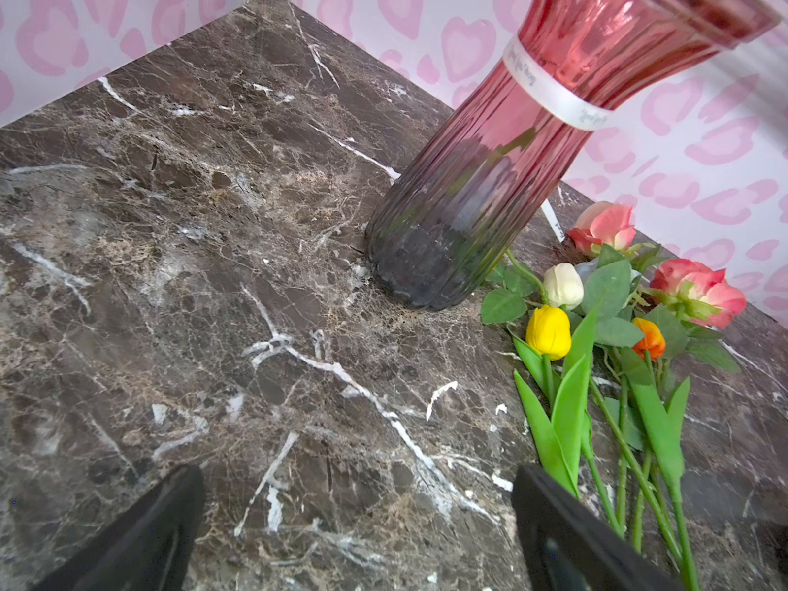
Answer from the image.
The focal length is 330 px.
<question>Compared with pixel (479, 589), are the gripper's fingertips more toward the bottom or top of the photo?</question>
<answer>The gripper's fingertips are nearer the top of the photo than pixel (479, 589).</answer>
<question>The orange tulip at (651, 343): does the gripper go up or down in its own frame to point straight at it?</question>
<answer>Move the gripper down.</answer>
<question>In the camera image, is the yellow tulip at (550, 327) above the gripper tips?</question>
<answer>Yes.</answer>
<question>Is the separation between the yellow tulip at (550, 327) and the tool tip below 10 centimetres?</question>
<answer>no</answer>
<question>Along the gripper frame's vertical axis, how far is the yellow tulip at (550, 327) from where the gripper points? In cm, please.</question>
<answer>It's 6.5 centimetres down.</answer>
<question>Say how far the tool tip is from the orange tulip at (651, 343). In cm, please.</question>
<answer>My estimate: 36.8 centimetres.</answer>
